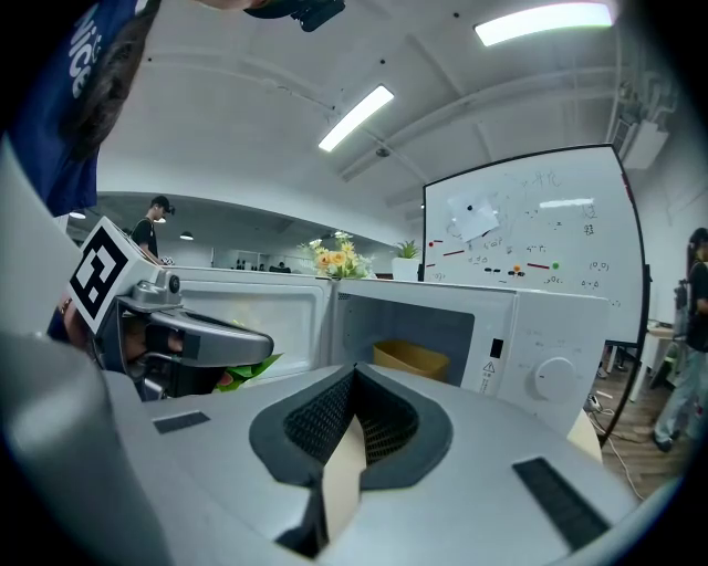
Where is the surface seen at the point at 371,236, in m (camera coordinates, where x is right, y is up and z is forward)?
(0.424, 1.227, 4.250)

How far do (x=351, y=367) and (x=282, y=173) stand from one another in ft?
12.10

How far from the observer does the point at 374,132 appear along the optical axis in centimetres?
217.0

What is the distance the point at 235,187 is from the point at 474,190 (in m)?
3.37

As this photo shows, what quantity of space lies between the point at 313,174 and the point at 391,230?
2.55 metres

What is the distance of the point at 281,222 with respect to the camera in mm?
4167

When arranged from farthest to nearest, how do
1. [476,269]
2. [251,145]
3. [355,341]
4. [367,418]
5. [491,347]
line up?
[251,145] → [476,269] → [355,341] → [491,347] → [367,418]

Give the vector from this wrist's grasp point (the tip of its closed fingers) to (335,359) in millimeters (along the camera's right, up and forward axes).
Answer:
(-39, -133, 278)

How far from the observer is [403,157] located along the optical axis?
2675 mm

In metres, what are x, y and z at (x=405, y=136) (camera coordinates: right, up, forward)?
(0.830, 2.410, 2.168)

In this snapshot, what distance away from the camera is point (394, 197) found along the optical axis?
4.14m

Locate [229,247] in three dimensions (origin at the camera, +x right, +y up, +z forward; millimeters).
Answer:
(-3117, 899, 3559)

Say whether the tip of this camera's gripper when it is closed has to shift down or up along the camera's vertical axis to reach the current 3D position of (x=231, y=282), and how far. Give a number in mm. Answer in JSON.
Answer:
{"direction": "up", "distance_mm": 54}

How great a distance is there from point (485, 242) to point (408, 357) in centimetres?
76.0

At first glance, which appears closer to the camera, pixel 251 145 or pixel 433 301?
pixel 433 301

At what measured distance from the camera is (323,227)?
360.6 cm

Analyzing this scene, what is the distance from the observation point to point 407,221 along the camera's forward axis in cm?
493.6

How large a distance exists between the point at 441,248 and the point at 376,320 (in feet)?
2.33

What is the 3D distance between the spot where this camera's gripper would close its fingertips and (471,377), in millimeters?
180

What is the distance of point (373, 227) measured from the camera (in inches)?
167.54

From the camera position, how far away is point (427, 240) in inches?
40.68

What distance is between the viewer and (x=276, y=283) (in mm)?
306

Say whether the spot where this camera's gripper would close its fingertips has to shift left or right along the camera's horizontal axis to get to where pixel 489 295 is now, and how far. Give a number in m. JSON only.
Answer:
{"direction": "right", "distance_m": 0.163}

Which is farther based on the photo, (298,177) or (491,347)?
(298,177)

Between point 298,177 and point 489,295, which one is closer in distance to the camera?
point 489,295

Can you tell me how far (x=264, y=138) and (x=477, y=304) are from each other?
3.92 meters

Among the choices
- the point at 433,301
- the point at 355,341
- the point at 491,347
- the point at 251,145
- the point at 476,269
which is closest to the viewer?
the point at 491,347
